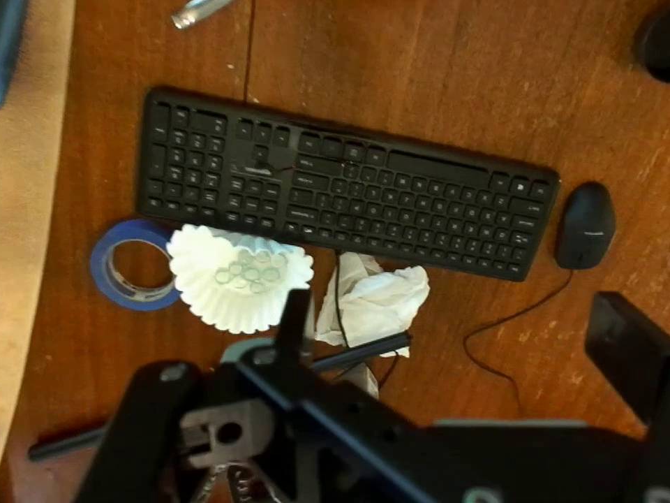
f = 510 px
[request] From the camera, how far is the spot at pixel column 92, row 246 (centimeters)? No need to be exact.
[reply] 60 cm
[request] Point to the white fluted bowl.
[reply] column 216, row 301
